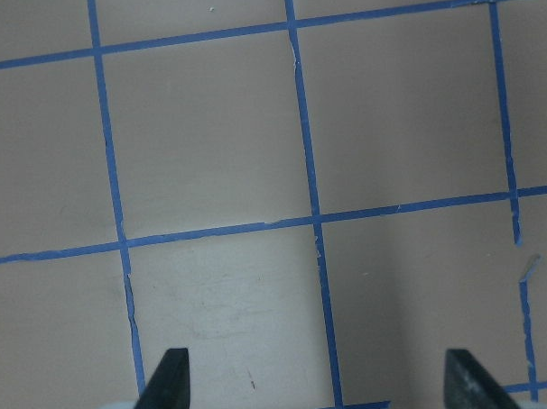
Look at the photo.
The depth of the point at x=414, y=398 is 51.5 cm.
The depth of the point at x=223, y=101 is 51.4 cm.
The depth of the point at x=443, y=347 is 51.2 cm.
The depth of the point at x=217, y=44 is 51.2 cm.
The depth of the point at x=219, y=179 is 51.7 cm.
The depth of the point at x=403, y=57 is 50.5 cm.
